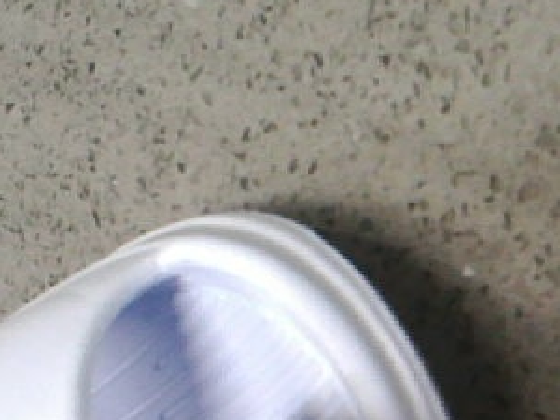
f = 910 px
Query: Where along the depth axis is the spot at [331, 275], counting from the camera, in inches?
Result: 5.0 in.
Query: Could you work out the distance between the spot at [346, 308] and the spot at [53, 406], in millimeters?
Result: 47 mm.
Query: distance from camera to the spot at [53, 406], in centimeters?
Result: 13.8 cm.
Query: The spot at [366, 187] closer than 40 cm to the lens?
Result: Yes.
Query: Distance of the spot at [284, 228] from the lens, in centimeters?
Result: 14.0 cm.
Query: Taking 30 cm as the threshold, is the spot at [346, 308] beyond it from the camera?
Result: No.
